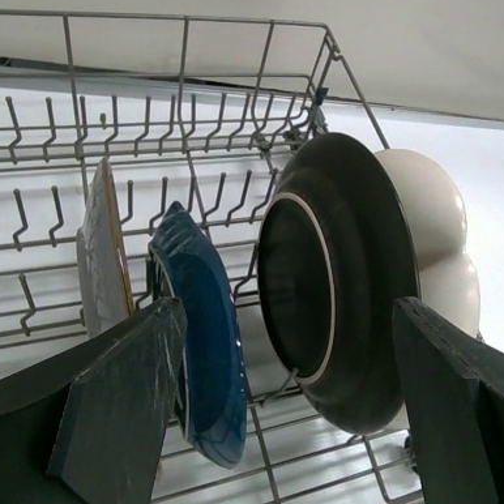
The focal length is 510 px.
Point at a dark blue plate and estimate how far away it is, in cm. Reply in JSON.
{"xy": [205, 349], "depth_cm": 32.0}
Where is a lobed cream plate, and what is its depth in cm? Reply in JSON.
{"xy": [440, 223], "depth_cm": 32.2}
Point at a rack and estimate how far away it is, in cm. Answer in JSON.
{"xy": [42, 126], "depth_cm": 54.2}
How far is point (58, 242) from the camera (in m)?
0.46
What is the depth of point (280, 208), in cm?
38.1
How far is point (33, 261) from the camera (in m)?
0.45
